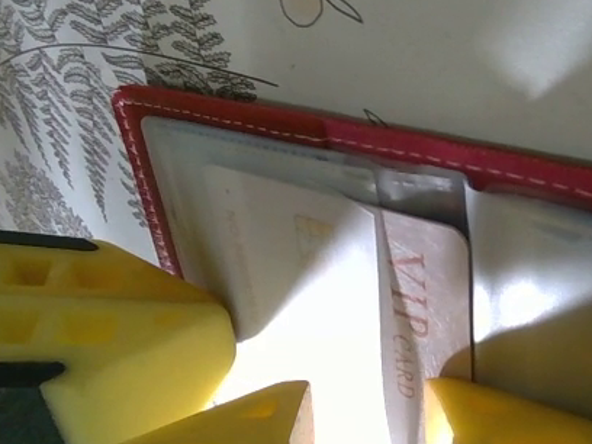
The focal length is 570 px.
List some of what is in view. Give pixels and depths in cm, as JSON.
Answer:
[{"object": "holder", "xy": [550, 179], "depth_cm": 6.5}, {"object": "white card", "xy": [289, 263], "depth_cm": 10.4}]

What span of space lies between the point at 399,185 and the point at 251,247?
0.133ft

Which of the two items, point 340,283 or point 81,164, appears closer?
point 340,283

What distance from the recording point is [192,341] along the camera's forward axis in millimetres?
118

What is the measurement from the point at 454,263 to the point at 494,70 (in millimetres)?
27

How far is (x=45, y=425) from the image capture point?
0.099 m

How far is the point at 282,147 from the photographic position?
94 millimetres

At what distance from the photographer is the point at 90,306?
116 mm

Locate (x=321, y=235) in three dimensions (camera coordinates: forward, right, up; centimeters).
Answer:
(9.5, 0.4, -0.2)

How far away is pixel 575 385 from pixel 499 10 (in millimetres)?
49

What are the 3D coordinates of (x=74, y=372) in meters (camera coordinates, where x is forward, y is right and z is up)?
(0.100, -0.036, -0.025)

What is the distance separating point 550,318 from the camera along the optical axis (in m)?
0.071

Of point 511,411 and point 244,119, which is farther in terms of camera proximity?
point 244,119

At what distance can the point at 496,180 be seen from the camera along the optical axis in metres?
0.070

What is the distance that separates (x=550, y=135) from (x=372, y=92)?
0.089 feet

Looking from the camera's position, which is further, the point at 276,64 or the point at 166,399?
the point at 166,399

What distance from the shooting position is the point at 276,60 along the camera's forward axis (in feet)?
0.304

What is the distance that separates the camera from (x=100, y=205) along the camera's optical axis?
0.574 feet
